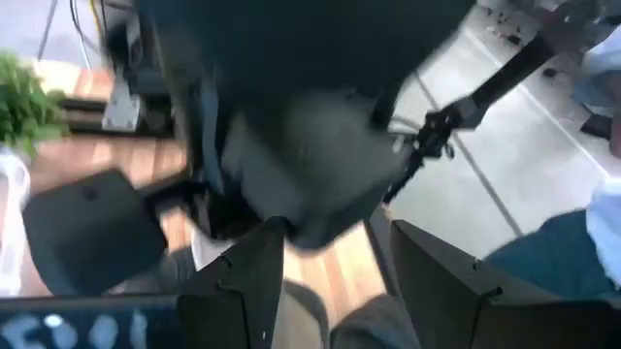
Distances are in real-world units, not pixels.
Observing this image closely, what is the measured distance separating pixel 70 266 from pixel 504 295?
0.456 ft

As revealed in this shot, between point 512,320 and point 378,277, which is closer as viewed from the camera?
point 512,320

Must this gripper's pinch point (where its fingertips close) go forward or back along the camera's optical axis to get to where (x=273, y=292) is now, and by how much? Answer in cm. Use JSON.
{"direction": "back", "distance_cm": 2.3}

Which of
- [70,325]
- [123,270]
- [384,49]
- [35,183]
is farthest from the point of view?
[35,183]

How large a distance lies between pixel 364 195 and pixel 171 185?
9.5 centimetres

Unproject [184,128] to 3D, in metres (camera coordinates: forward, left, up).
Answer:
(0.143, 0.059, 0.023)

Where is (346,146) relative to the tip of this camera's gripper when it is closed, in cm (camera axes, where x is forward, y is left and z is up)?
(2.1, -0.4, 3.2)

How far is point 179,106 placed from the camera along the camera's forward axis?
0.451ft

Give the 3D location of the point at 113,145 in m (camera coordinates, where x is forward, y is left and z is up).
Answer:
(0.530, 0.341, 0.054)

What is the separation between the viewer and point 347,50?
0.073 m

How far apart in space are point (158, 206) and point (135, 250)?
0.090ft

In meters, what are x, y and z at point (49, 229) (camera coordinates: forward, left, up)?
(0.119, 0.101, -0.020)

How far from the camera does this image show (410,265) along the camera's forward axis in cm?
9.0

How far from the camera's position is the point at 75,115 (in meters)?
0.532

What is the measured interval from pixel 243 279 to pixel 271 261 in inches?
0.71

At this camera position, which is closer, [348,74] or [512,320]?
[512,320]

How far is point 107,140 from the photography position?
0.534 metres

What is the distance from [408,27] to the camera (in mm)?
75

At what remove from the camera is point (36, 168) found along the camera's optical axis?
18.10 inches

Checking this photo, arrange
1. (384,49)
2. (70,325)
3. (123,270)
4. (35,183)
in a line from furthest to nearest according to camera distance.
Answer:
(35,183)
(123,270)
(384,49)
(70,325)

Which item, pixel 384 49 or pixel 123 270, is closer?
pixel 384 49

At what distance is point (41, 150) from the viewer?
18.91 inches

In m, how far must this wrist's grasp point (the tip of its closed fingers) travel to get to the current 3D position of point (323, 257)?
0.447

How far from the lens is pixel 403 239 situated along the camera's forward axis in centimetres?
9.5

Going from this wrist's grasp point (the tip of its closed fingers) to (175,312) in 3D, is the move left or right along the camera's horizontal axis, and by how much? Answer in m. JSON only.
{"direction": "left", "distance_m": 0.026}

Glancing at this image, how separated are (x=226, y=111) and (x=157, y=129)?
487mm
